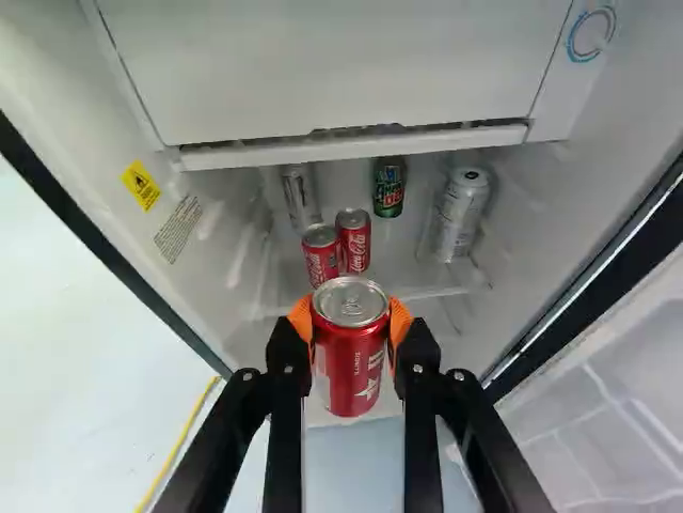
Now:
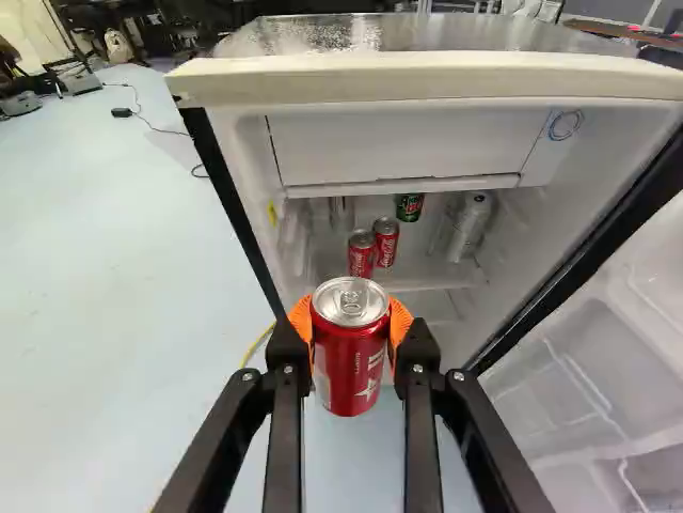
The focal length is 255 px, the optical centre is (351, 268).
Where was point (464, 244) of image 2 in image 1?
[457, 237]
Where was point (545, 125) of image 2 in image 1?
[563, 33]
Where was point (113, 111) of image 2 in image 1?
hidden
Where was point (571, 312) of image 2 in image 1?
[634, 323]
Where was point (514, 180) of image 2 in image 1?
[520, 131]
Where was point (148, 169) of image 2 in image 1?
hidden
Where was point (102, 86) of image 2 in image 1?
hidden
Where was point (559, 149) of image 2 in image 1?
[582, 77]
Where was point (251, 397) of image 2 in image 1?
on the gripper
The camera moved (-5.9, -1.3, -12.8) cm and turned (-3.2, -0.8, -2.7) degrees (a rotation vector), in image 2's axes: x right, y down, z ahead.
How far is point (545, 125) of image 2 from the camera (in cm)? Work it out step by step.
In image 1: (563, 33)
Lens distortion: too large to triangulate
Estimated depth ≈ 30.5 cm
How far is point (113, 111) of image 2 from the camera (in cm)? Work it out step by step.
In image 1: hidden, so can't triangulate
Estimated depth ≈ 227.2 cm
